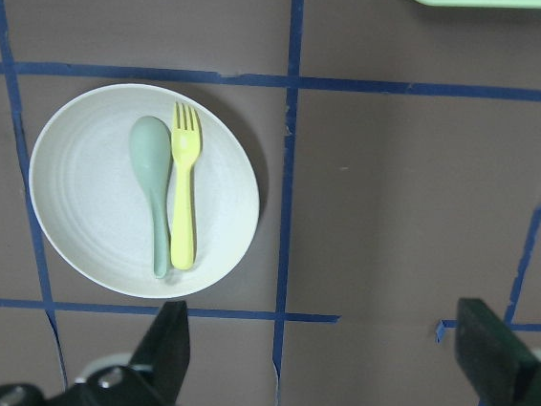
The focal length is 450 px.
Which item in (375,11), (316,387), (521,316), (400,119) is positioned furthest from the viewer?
(316,387)

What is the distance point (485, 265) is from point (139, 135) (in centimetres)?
35.1

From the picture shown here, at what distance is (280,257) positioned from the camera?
442 millimetres

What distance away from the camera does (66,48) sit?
377 millimetres

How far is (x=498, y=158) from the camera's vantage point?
397mm

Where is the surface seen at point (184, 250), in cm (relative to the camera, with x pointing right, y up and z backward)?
(-8.0, -4.5, -42.2)

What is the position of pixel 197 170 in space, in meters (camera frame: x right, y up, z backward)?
(-0.066, 0.030, -0.409)

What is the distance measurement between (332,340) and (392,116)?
0.243m

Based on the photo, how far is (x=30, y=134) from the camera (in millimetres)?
406

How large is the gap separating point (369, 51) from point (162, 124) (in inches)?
7.43

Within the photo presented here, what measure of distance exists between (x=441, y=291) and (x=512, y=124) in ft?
0.580

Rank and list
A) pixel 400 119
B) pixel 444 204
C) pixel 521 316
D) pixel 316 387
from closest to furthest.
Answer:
1. pixel 400 119
2. pixel 444 204
3. pixel 521 316
4. pixel 316 387

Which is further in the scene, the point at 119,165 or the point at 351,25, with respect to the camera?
the point at 119,165

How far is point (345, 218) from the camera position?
424mm

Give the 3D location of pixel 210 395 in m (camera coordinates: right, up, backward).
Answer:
(-0.067, -0.218, -0.508)

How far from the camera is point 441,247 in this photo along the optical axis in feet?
1.415

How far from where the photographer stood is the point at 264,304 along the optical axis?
462 millimetres

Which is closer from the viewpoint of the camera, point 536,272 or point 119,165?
point 119,165

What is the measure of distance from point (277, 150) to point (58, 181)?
19.6 cm

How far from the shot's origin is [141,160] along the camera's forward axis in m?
0.391

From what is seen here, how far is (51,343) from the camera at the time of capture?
487 mm

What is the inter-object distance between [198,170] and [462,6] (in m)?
0.257
